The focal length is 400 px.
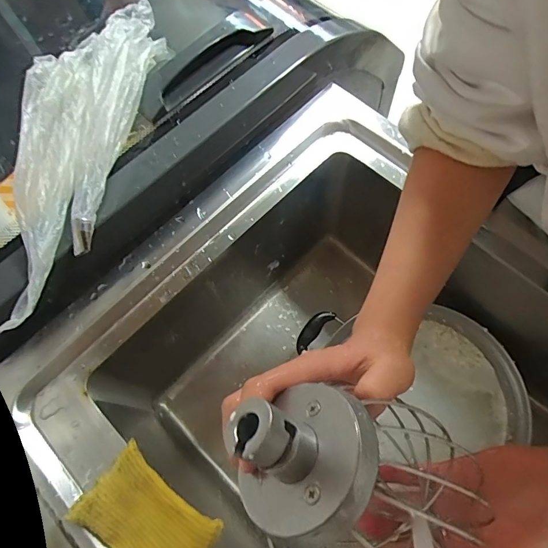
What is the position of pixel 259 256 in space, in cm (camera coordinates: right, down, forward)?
(-2.0, -2.3, 56.2)

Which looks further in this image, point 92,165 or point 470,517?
point 92,165

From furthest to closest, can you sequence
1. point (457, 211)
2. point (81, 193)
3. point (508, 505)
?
point (81, 193) > point (457, 211) > point (508, 505)

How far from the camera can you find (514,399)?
51.7 cm

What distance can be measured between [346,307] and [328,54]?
36.5 centimetres

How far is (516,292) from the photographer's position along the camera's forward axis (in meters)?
0.475

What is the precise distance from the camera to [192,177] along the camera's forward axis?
0.478 meters

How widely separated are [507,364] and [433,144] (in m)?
0.358

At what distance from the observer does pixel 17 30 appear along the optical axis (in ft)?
3.541

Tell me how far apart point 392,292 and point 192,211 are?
27.6cm

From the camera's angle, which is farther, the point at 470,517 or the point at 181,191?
the point at 181,191

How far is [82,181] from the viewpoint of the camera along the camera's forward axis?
40.5 cm

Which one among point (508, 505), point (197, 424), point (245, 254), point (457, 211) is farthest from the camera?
point (197, 424)

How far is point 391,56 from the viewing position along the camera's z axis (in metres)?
0.646

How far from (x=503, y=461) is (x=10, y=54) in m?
1.150

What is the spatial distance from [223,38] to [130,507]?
0.507 meters

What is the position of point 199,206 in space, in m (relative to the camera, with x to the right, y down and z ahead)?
(-0.088, -0.079, 0.474)

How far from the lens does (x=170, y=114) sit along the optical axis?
0.476 m

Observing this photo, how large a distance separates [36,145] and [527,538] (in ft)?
1.653

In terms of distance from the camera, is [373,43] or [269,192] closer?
[269,192]

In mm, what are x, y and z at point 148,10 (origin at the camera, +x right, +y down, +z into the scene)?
(-147, -308, 482)

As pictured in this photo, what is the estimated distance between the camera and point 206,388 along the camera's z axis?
1.982ft

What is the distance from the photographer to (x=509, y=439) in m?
0.510
